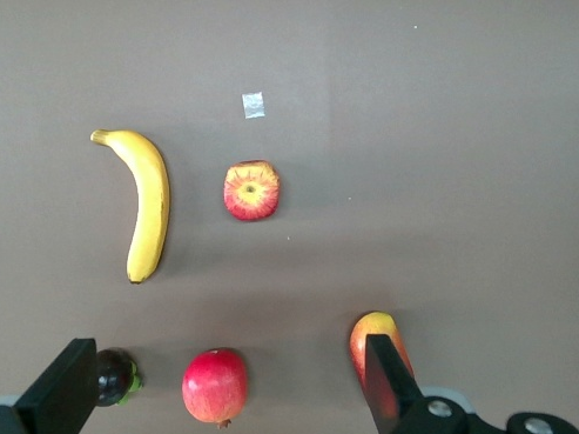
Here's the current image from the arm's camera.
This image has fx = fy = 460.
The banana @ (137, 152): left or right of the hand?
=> left
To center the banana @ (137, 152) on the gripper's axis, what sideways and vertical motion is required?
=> left: 13.8 cm; up: 5.5 cm
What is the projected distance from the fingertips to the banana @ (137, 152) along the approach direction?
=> approx. 37.8 cm
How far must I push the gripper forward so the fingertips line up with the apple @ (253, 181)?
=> approx. 34.0 cm
